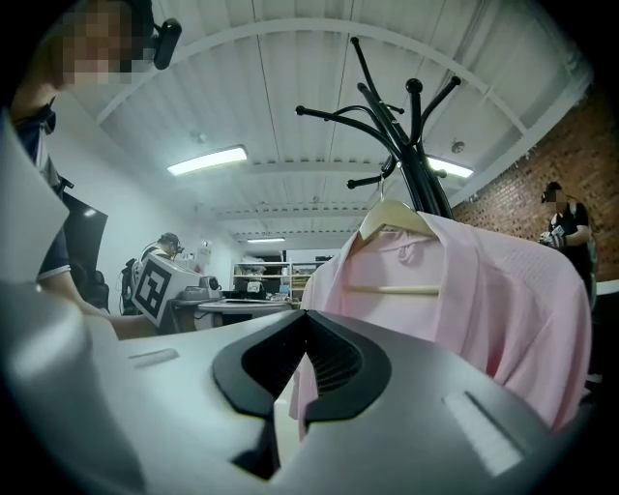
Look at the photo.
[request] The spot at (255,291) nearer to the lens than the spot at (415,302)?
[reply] no
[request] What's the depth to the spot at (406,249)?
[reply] Looking through the camera, the spot at (406,249) is about 0.2 m away.
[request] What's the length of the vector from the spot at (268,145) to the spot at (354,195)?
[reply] The distance of the spot at (268,145) from the spot at (354,195) is about 2.0 m.
